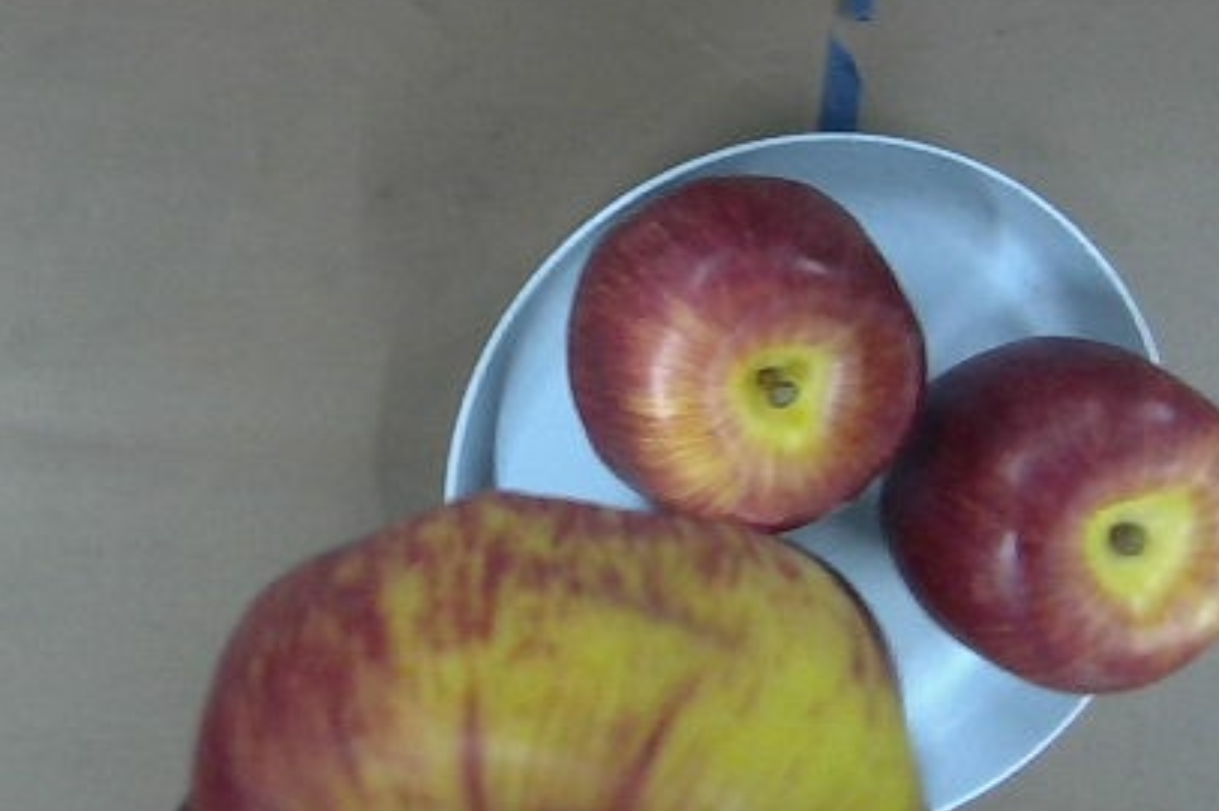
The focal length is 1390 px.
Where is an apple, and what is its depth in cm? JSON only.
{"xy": [520, 728], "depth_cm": 10.7}
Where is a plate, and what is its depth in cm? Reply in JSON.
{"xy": [995, 262], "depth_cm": 34.8}
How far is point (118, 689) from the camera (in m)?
0.362
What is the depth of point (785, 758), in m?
0.107
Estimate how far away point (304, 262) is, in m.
0.348
